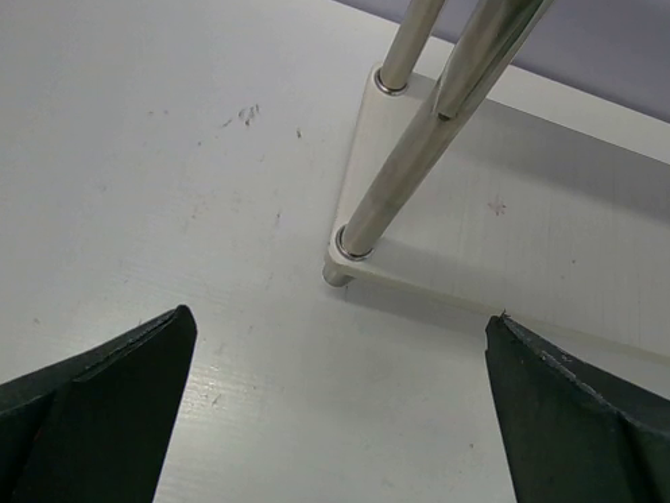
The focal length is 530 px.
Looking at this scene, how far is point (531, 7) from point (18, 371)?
1.266 ft

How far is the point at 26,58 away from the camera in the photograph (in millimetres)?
463

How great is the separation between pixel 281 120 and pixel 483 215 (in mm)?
205

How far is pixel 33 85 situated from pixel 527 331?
0.473 metres

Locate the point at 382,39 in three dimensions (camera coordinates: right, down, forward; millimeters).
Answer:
(50, -222, 556)

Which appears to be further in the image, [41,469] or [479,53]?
[479,53]

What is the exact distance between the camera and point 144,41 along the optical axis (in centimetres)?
49.4

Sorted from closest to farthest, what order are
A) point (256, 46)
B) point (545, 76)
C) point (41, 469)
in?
point (41, 469)
point (256, 46)
point (545, 76)

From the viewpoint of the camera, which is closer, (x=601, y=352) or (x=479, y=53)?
(x=479, y=53)

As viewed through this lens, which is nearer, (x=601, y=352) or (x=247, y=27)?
(x=601, y=352)

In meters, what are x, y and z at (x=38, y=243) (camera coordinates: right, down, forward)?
(-0.225, -0.006, 0.408)

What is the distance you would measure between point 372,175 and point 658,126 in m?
0.408

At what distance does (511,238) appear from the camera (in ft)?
1.389

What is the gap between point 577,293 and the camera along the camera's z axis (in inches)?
16.48

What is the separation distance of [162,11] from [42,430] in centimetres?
51.4

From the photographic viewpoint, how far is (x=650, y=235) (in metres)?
0.457

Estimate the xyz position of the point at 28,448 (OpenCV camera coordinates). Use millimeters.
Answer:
(-44, 29, 77)

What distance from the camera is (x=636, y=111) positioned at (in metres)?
0.605

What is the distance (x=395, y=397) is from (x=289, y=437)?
0.091m

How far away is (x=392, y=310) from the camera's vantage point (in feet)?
1.472

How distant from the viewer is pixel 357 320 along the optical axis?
43.9 cm

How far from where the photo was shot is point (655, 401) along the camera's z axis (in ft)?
0.279

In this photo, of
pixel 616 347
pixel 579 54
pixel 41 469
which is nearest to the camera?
pixel 41 469
